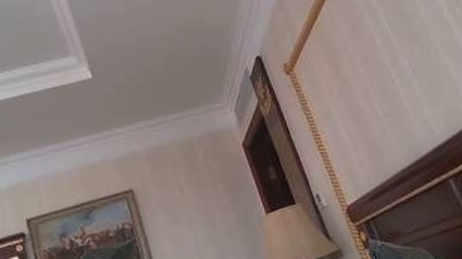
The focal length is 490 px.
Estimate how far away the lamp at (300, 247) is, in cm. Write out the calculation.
Real size ≈ 36.1 cm
Edge pixels: (265, 247), (338, 249)
Size in the image = √((338 - 265)² + (249 - 247)²) = 73 px
Distance = focal length × real size / size in the image = 490 × 36.1 / 73 = 242.3 cm
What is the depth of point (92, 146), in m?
3.950
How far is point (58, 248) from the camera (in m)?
3.648
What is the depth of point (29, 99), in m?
3.107
